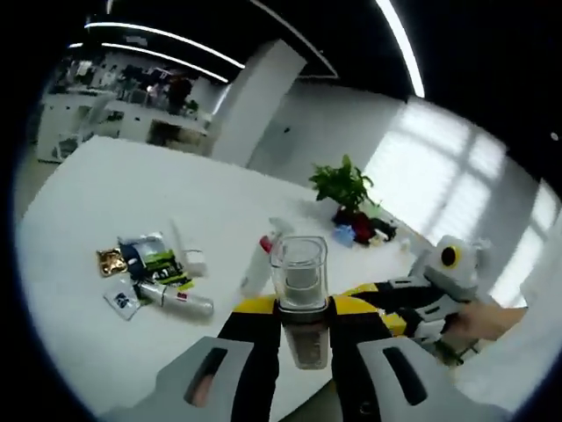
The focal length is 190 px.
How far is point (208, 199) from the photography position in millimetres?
588

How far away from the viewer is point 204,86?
4.136 meters

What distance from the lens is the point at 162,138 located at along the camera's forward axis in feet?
7.555

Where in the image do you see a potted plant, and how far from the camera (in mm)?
(344, 186), 1010 mm

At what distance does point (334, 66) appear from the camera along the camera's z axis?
7.764ft

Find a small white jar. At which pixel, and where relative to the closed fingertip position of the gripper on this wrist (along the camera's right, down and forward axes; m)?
(193, 261), offset (-0.194, 0.033, 0.176)

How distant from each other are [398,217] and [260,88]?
8.516 ft

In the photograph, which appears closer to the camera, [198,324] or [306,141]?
[198,324]

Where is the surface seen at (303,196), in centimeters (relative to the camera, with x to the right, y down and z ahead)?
(3.3, -14.3, 133.0)

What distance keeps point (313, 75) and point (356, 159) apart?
1.995 meters

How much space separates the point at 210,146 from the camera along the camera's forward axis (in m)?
2.464

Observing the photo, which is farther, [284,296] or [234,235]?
[234,235]

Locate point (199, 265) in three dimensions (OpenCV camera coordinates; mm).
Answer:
(-187, 92, 307)

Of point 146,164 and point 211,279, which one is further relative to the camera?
point 146,164

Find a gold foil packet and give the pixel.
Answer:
(109, 261)

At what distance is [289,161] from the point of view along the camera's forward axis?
120.13 inches

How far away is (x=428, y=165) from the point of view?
1.779 m

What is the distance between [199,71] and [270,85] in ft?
12.372

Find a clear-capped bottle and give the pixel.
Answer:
(300, 294)

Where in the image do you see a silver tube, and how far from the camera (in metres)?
(176, 299), 0.211 metres

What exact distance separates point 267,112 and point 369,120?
5.088 feet

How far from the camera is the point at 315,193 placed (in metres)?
1.662

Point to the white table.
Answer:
(79, 220)
